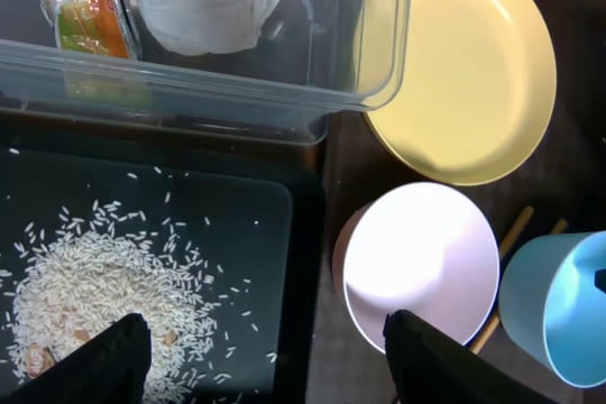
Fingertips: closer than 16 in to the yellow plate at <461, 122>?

Yes.

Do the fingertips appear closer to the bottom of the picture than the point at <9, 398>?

No.

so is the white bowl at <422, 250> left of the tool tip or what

No.

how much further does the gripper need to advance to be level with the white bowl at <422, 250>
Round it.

About 7 in.

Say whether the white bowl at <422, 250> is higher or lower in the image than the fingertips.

Higher.

